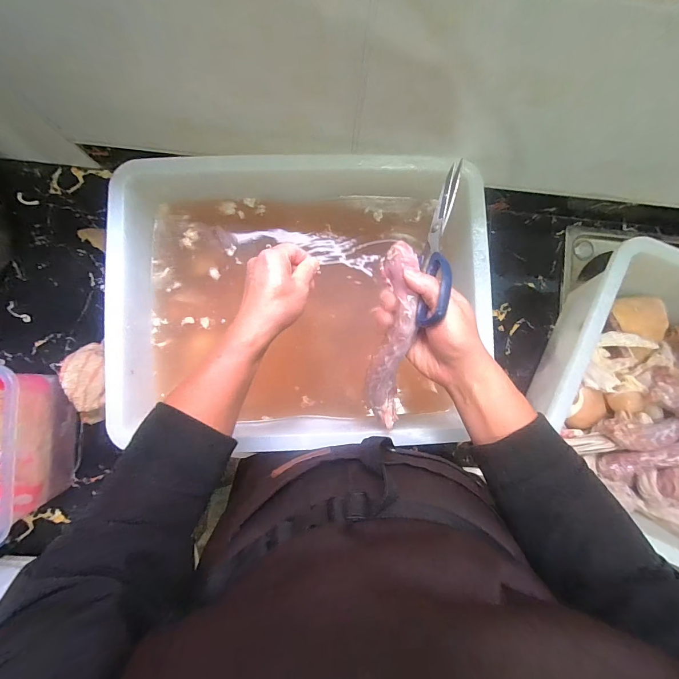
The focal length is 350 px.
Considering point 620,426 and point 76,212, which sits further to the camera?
point 76,212

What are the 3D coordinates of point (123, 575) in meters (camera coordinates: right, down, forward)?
(-0.148, 0.162, 0.241)

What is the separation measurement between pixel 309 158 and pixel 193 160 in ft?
0.518

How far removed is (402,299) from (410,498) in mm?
182

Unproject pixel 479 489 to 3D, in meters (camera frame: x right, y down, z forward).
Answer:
(0.146, 0.157, 0.367)

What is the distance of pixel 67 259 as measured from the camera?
0.575m

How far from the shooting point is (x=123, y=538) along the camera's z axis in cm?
25.6

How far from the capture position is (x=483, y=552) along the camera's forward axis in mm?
247

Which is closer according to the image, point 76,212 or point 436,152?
point 436,152

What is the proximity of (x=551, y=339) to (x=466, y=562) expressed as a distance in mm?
503

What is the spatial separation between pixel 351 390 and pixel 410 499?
0.259 m

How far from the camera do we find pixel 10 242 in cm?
54.3

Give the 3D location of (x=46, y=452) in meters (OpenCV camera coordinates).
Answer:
(-0.426, 0.165, 0.509)

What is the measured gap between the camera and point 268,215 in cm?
53.7

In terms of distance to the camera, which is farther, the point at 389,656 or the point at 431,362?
the point at 431,362

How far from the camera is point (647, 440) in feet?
1.579

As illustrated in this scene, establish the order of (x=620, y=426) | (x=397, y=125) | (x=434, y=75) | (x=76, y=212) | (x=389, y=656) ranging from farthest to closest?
(x=76, y=212)
(x=620, y=426)
(x=397, y=125)
(x=434, y=75)
(x=389, y=656)

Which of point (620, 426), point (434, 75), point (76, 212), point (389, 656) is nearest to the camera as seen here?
point (389, 656)

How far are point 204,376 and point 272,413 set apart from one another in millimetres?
249

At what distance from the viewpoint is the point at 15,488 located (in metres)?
0.455

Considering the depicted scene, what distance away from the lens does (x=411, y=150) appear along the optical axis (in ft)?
1.537

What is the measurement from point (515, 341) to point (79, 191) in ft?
2.520

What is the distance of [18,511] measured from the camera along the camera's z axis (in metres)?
0.467
